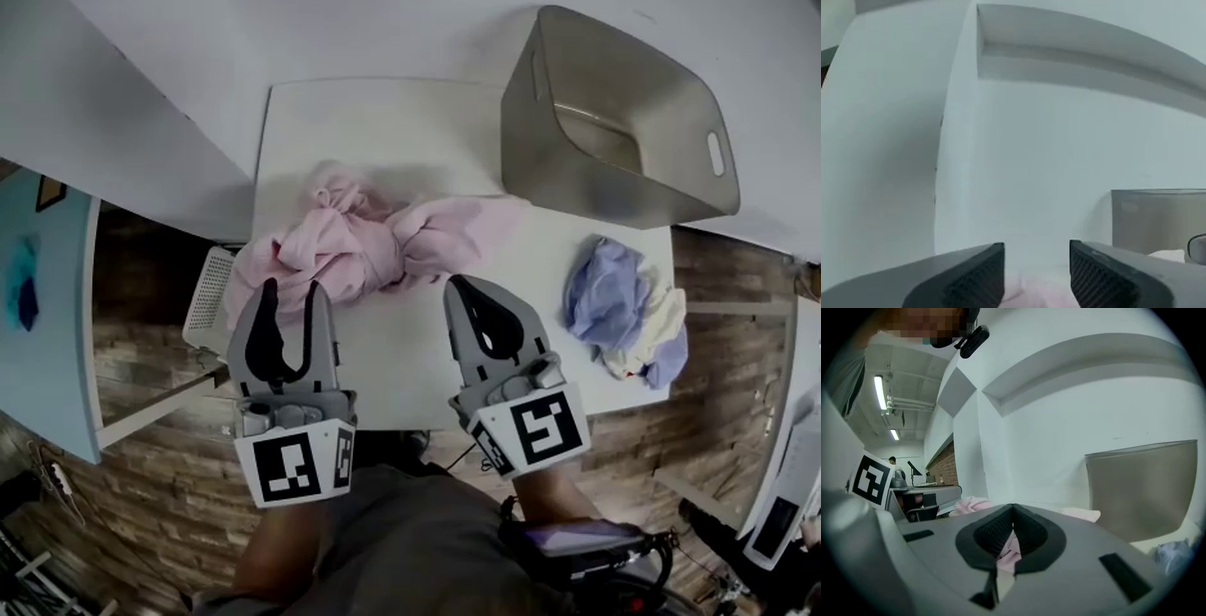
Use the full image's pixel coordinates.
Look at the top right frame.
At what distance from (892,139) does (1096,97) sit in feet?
1.884

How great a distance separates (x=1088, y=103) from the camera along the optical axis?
520mm

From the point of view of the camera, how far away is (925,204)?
0.281 meters

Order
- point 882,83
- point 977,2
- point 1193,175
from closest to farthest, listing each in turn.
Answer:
point 882,83
point 977,2
point 1193,175

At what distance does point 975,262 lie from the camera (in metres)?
0.073

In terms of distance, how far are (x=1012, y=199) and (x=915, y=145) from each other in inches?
11.11

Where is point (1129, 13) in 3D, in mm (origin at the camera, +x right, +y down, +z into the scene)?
(366, -472, 407)

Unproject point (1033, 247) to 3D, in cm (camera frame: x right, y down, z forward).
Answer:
(5.1, 26.1, 44.7)

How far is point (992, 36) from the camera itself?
51.8cm

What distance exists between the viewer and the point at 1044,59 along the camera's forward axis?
0.543 m

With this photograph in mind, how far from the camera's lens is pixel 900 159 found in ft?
0.964

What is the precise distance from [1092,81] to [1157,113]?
0.294 meters

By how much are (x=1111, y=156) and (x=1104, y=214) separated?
18.2 centimetres

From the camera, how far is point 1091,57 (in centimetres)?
54.8

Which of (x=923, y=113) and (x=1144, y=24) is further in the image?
(x=1144, y=24)

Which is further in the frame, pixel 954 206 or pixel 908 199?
pixel 954 206

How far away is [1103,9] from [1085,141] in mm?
423

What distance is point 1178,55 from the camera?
0.415m

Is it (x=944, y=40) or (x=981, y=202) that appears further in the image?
(x=981, y=202)

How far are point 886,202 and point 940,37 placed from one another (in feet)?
1.169

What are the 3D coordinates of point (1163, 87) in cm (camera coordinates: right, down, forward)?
(61.3, -28.4, 54.2)

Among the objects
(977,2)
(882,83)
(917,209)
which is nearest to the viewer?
(917,209)

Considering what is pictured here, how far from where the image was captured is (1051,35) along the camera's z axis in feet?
1.600
